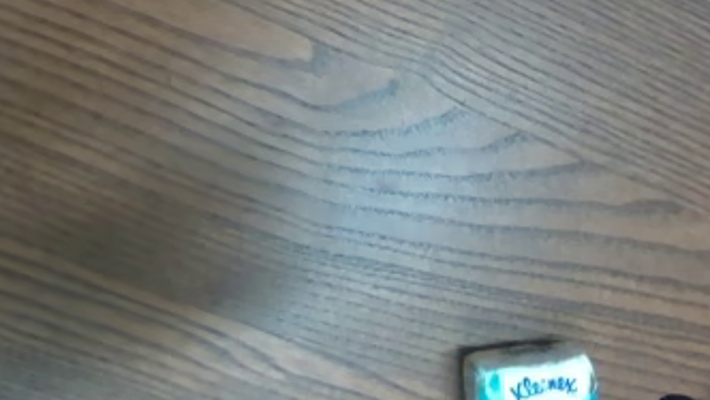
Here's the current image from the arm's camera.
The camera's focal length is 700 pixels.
(1) How much distance lies between point (569, 110) and point (606, 133), point to point? Use centimeters. Tell me briefly.
Solution: roughly 2.1 centimeters
(2) In this picture, how far from the camera is point (110, 105)? Use centimeters. Tell me briefly.
Solution: That's 27.6 centimeters.
(3) Depth order question: does point (50, 122) come after point (606, 133) going away from the camera? Answer yes or no.
Solution: no
(4) How far away from the viewer does point (298, 189) sit? Use centimeters. Tell me briefly.
Solution: Looks like 29.4 centimeters.
(5) Would point (569, 110) be more than 50 centimeters from the camera in this shot? Answer yes or no.
Solution: no
(6) Estimate, in the real 3D scene, the distance from point (110, 105) to point (298, 189). Use centimeters. Tell me briefly.
Solution: That's roughly 8.5 centimeters.
(7) Quick check: how far is point (50, 122) from point (413, 84)? Use centimeters. Tell me briefly.
Solution: Roughly 15.2 centimeters in a straight line.
